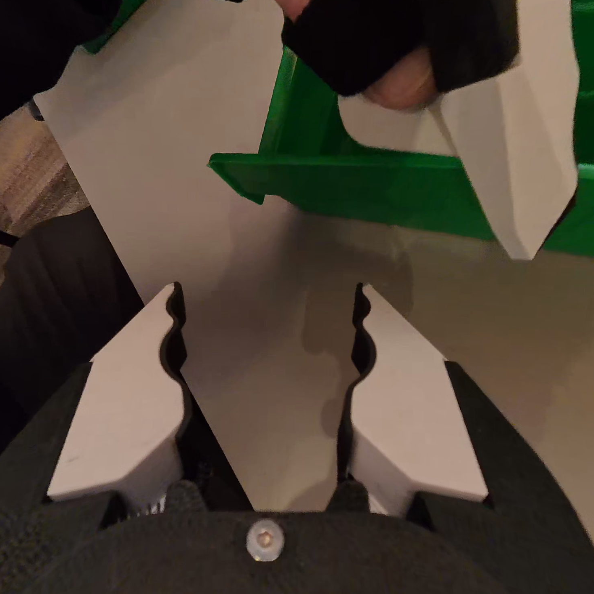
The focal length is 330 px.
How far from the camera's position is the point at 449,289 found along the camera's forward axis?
0.636 feet

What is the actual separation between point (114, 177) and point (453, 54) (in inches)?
12.57

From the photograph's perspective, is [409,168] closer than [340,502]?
No

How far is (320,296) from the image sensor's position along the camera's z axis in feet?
0.708

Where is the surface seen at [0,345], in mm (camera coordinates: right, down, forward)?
(-290, 48, 289)

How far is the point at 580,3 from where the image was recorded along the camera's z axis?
14.7cm

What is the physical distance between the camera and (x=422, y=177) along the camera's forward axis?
126 millimetres

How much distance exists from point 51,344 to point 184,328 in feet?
0.483

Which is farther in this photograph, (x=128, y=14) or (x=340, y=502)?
(x=128, y=14)

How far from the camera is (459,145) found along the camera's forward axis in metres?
0.084

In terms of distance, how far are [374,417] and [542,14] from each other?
8.2 centimetres

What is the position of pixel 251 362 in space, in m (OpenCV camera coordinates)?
(-0.033, 0.046, 0.219)

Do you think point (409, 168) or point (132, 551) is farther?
point (409, 168)

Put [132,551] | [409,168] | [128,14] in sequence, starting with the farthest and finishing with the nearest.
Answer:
[128,14] > [409,168] > [132,551]

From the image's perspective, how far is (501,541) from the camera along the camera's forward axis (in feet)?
0.177

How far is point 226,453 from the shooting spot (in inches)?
8.26

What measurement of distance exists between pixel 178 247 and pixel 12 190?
187.9 centimetres

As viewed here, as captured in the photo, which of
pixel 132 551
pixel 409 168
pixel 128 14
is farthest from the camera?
pixel 128 14

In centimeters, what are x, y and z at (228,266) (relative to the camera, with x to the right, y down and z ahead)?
(-5.3, -2.2, 24.2)

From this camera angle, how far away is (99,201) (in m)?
0.303

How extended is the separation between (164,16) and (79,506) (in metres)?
0.429

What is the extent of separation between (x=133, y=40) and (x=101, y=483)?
1.411 feet

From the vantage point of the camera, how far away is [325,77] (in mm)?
91
